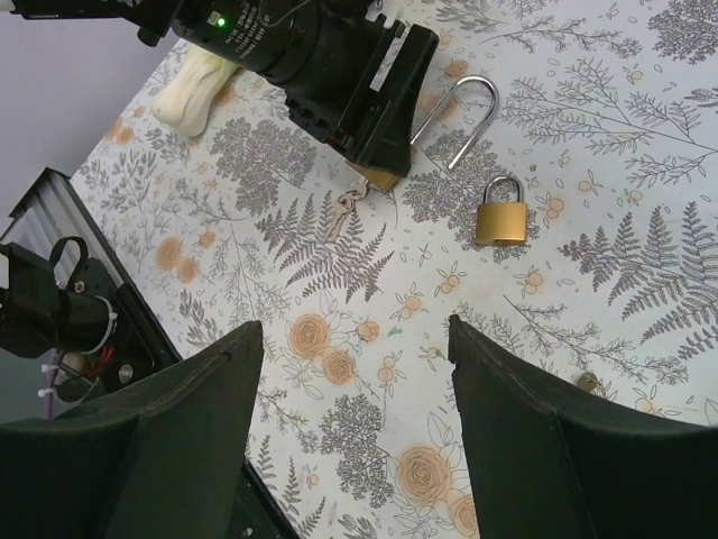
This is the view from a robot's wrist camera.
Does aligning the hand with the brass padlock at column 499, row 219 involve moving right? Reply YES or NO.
YES.

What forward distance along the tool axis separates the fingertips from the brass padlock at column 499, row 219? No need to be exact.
0.17 meters.

